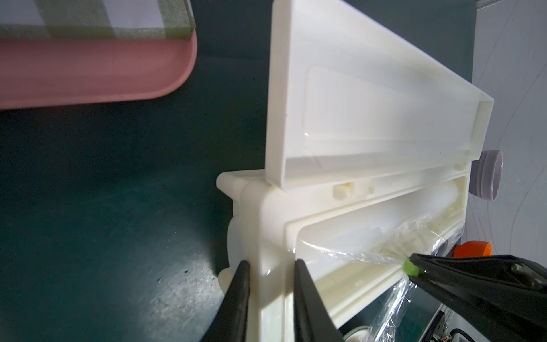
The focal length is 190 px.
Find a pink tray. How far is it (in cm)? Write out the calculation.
Position in the image: (52, 73)
Endpoints: (96, 40), (99, 101)
Span in pixels = √((99 - 96)² + (101 - 40)²) = 61 px
Real span ≈ 3.0 cm
Depth = focal length · real span / span in pixels = 190 · 3.0 / 61 = 9.3 cm
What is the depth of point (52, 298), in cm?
10.3
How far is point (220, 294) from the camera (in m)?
0.155
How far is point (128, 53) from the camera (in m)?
0.106
